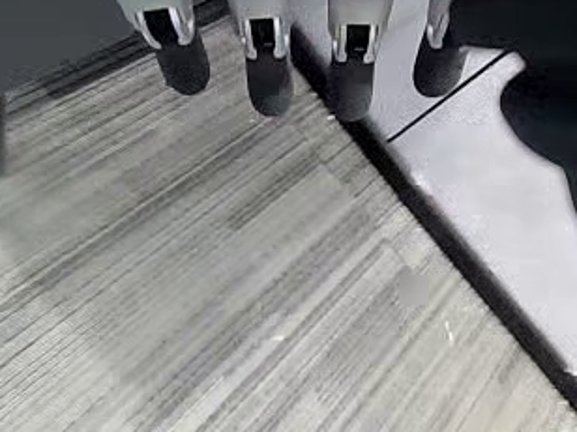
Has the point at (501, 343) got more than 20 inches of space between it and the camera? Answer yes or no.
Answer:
Yes
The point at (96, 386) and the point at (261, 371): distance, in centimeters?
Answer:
My estimate is 17.2 centimeters.
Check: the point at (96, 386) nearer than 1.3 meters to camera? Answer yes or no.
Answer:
Yes
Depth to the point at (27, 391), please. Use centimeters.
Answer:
I'd say 56.8 centimeters.
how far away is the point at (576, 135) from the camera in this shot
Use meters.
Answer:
Roughly 0.065 meters from the viewpoint.
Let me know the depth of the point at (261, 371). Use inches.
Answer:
The camera is 26.2 inches from the point at (261, 371).
